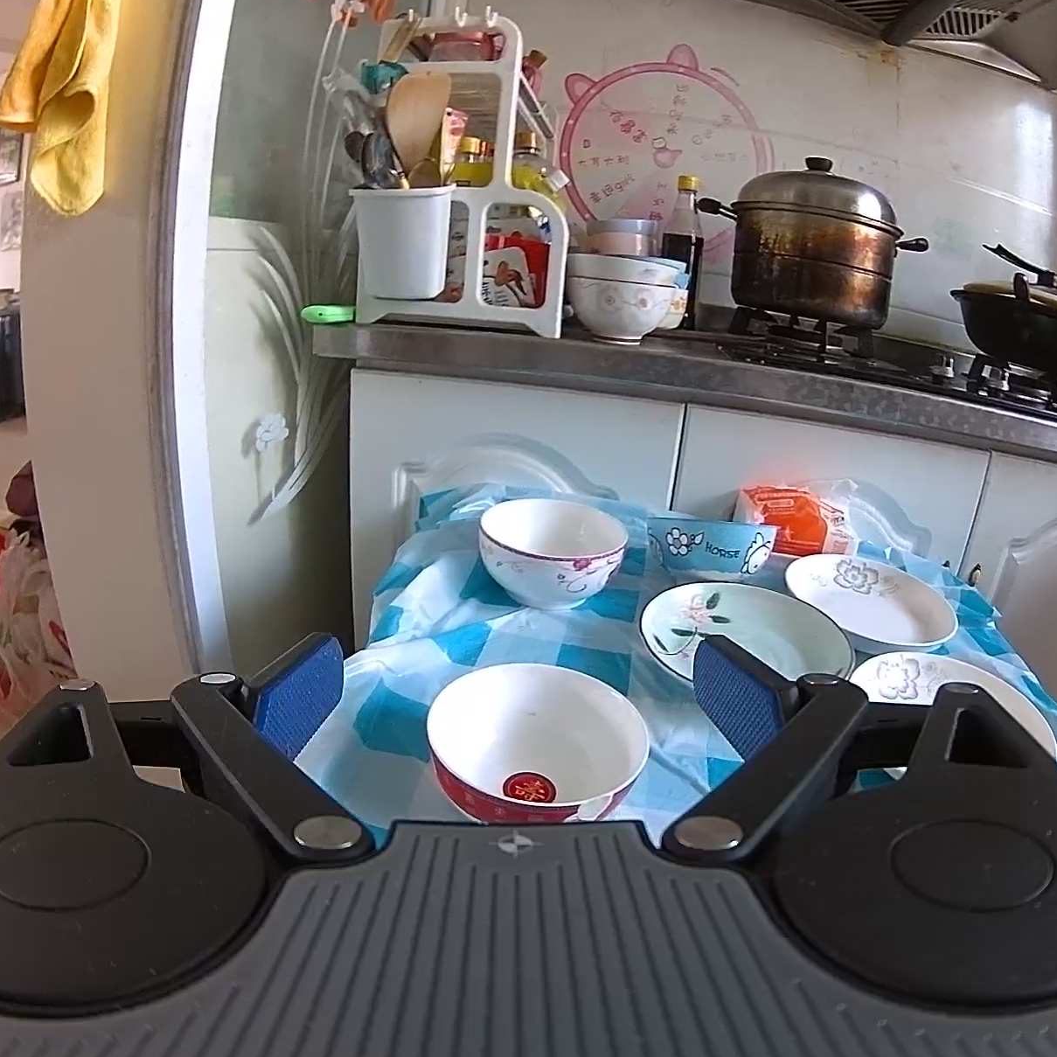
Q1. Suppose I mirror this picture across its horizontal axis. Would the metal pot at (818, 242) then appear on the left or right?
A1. right

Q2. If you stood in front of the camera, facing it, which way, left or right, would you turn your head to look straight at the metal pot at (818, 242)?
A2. left

